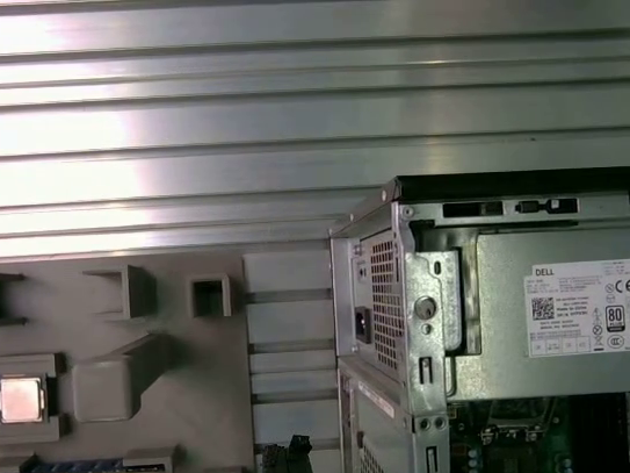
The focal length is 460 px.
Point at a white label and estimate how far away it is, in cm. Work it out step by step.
Location: (577, 301)
Edges: (576, 263), (581, 354)
Span in pixels = sqrt((581 - 576)**2 + (354 - 263)**2) = 91 px
True span ~ 4.2 cm
Distance from the camera = focal length * true span / span in pixels = 460 * 4.2 / 91 = 21.2 cm
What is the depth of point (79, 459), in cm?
35.6
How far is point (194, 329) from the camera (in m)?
0.36
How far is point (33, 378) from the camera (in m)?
0.34
